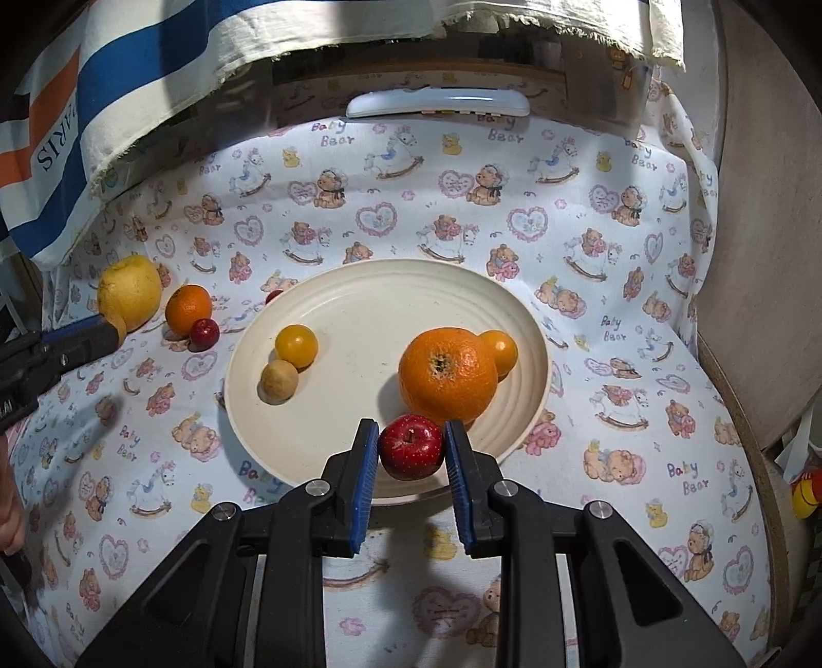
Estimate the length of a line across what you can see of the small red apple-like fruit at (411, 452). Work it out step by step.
Real size ≈ 2.6 cm
Edges: (411, 413), (411, 481)
Apparent size = 481 - 413 = 68 px
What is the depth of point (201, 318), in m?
0.225
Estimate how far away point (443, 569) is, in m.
0.114
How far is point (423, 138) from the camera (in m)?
0.205
